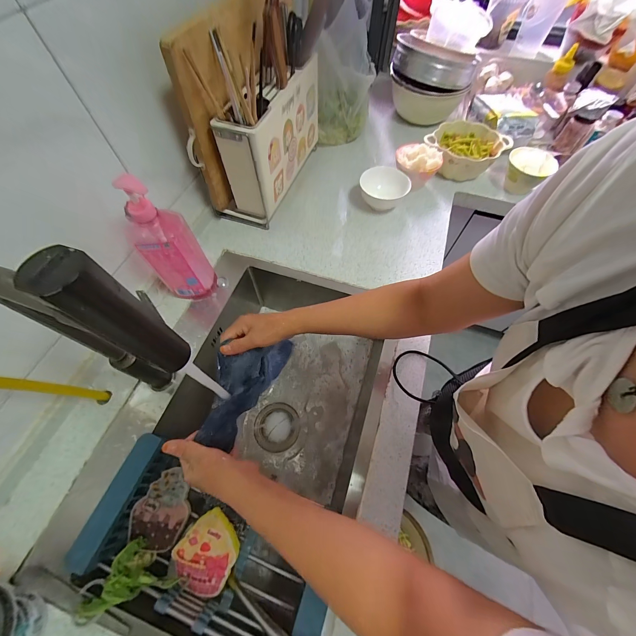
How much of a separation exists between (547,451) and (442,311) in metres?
0.201

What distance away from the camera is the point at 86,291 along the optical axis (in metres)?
0.154

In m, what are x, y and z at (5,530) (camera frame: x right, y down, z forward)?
(-0.479, 0.326, 0.423)

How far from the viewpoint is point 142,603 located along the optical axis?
390 millimetres

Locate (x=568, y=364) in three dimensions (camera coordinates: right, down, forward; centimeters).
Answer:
(17.7, 3.3, 19.4)

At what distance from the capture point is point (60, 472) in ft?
1.497

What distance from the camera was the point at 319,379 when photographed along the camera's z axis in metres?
0.726

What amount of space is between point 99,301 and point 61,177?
49.7cm

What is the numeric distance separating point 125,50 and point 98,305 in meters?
0.505

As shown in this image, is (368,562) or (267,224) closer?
(368,562)

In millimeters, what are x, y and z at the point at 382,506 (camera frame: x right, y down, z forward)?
(102, 297, 434)

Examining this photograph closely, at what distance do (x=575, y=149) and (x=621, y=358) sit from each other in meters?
1.025

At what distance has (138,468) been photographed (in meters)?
0.461

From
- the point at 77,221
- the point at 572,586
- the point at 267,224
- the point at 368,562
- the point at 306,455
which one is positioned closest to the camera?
the point at 572,586

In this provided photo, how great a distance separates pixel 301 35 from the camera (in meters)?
0.576

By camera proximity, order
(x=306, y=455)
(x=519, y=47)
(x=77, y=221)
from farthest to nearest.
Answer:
(x=519, y=47) > (x=306, y=455) > (x=77, y=221)

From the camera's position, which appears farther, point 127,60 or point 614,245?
point 127,60

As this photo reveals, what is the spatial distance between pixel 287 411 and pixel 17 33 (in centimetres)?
73.2

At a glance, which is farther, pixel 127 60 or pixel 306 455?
pixel 306 455

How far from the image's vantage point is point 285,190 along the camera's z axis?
705mm

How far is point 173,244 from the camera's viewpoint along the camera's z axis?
46.9 centimetres

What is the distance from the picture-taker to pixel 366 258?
65.9cm

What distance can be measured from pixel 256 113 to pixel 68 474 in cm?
69.9
